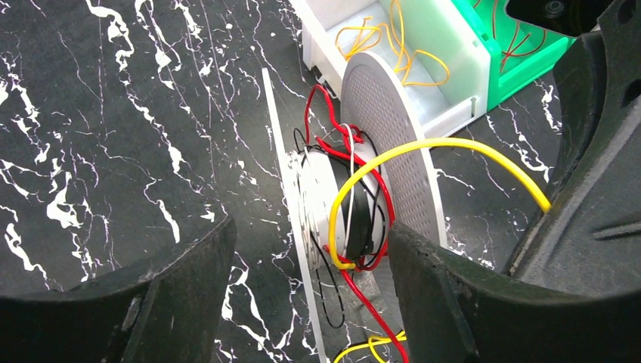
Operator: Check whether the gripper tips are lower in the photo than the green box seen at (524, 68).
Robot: yes
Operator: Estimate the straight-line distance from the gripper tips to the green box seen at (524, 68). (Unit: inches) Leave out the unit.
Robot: 11.6
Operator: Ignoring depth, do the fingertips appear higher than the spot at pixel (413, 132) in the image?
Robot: no
